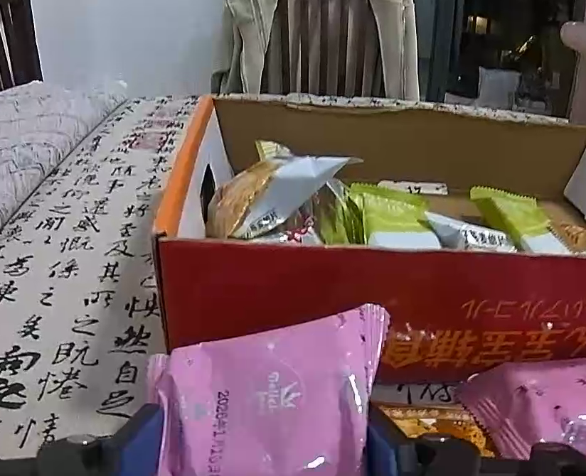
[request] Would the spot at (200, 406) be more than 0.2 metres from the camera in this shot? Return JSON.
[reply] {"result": false}
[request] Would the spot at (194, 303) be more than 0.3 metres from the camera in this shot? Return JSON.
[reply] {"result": false}
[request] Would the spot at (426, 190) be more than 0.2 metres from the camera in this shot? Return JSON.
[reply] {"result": true}
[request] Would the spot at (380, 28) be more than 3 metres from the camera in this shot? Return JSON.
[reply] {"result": false}
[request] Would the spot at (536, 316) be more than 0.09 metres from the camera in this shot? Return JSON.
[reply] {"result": true}
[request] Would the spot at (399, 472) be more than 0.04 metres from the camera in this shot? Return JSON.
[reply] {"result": true}
